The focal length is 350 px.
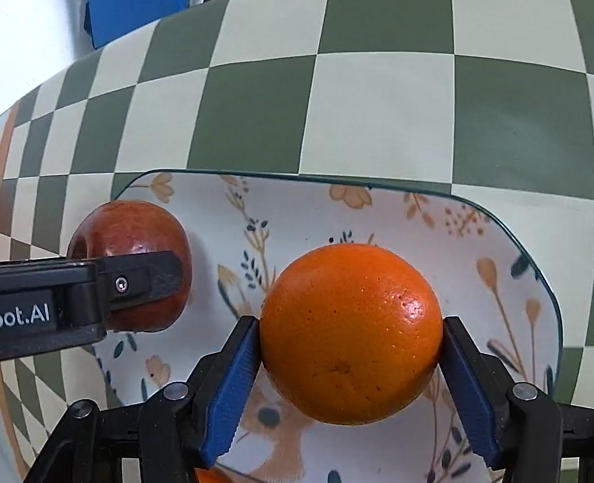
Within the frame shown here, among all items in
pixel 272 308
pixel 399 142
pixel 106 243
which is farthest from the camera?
pixel 399 142

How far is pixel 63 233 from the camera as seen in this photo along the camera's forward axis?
0.271 m

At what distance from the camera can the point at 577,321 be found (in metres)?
0.124

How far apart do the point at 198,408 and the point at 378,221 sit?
107 mm

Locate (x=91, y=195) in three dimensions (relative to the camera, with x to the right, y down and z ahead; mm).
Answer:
(-176, -37, 254)

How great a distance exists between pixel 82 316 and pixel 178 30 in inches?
9.89

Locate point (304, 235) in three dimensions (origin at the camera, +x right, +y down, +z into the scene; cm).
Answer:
(0.4, -0.3, 16.7)

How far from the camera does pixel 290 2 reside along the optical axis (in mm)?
194

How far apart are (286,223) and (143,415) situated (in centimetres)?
11.8

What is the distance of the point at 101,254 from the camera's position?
0.418 ft

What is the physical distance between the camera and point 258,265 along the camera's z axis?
18.0 cm

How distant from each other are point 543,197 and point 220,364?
15.6 cm

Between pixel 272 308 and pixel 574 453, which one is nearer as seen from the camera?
pixel 574 453

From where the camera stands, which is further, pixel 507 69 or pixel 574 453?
pixel 507 69

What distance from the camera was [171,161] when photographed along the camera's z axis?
21.9 centimetres

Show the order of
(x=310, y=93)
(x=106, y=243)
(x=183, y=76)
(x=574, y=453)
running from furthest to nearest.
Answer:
(x=183, y=76) > (x=310, y=93) > (x=106, y=243) > (x=574, y=453)

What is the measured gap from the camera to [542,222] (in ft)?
0.443

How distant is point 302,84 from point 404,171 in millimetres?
80

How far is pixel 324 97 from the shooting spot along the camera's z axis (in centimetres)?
18.0

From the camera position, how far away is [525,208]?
138 millimetres

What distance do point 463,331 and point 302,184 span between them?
0.303 feet

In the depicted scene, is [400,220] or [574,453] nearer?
[574,453]

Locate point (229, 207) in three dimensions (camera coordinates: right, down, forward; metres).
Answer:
(-0.035, -0.018, 0.178)
